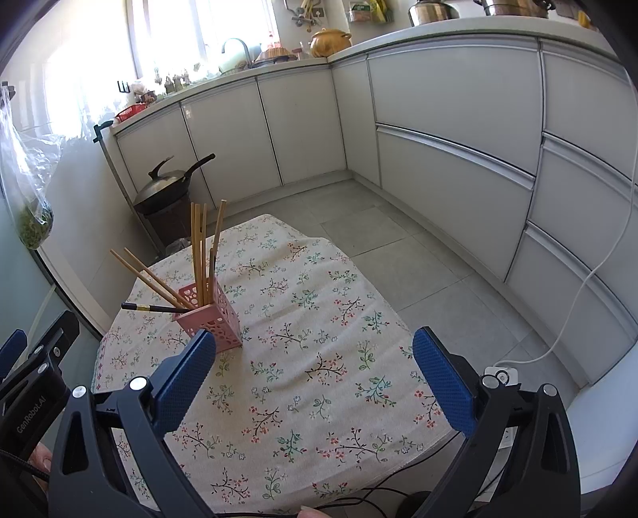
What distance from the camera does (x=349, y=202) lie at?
1.234 metres

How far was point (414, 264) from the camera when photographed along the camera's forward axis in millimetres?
806

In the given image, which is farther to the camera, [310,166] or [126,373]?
[310,166]

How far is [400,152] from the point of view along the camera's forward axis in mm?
836

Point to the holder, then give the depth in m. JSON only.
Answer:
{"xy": [211, 314], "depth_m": 0.316}

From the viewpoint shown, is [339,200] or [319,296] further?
[339,200]

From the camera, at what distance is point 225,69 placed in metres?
1.130

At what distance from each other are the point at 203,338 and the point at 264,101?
128.2 cm

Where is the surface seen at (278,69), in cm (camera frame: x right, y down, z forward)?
(-18.5, -97.1, 93.6)

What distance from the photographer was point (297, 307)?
0.411m

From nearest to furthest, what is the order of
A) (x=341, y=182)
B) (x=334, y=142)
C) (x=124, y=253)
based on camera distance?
1. (x=124, y=253)
2. (x=334, y=142)
3. (x=341, y=182)

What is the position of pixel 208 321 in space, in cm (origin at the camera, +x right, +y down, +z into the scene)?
(-15.1, 8.3, 32.0)

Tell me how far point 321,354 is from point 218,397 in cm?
16.8

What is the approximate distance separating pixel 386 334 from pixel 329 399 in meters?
0.124

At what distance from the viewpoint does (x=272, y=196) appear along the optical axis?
1374 mm

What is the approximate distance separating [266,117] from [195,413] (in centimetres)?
126.4

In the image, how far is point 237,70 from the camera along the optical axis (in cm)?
115.4

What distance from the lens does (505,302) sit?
1.949ft
